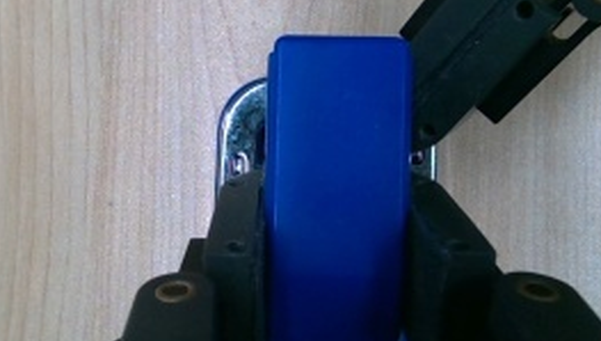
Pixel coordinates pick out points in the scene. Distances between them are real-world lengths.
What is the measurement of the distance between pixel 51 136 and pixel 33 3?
0.133 feet

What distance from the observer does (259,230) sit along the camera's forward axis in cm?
7.5

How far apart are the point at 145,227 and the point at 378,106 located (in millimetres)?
89

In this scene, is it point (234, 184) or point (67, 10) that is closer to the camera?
point (234, 184)

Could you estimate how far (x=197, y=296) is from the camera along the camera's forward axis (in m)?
0.063

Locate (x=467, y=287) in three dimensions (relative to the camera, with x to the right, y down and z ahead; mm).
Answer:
(22, 15, 65)

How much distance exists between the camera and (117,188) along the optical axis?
13.9 cm

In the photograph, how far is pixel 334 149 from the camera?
73 millimetres

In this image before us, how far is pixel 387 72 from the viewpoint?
7.3 centimetres

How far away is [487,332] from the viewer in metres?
0.066

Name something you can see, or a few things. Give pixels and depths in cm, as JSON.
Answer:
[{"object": "blue stapler", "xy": [339, 241], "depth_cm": 7.2}]

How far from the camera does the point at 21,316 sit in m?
0.137

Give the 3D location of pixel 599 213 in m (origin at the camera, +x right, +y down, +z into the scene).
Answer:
(0.079, 0.012, 0.135)

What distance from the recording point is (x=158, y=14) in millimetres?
143

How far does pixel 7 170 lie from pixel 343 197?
4.52 inches

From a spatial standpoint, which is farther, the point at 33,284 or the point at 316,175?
the point at 33,284

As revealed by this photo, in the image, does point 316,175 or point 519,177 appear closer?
point 316,175
